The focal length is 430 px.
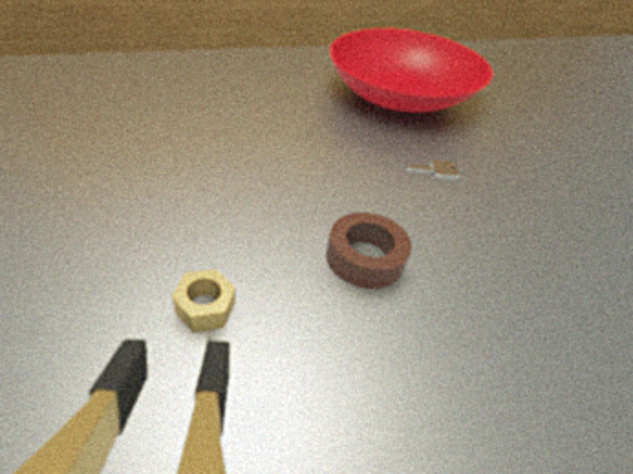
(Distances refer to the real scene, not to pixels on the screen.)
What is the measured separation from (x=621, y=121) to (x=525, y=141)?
0.129m

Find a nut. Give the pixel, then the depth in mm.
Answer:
[203, 288], 255 mm

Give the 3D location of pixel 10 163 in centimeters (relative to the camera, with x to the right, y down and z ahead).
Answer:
(-24.6, -5.9, 32.3)

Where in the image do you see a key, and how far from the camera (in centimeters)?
(438, 169), 38.9 centimeters

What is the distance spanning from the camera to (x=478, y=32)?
0.778m

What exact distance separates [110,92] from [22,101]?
0.267 feet

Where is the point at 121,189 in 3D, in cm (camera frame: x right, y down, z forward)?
(-15.1, -3.6, 32.0)

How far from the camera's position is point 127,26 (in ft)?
1.933

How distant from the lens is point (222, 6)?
0.615 metres

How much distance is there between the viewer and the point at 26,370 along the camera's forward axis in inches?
8.11

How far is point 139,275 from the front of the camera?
0.263 metres

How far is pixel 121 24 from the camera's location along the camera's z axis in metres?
0.585

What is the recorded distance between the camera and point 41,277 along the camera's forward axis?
0.250 meters

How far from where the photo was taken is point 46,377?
0.673 feet

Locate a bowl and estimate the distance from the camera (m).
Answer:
(408,68), 0.525 m
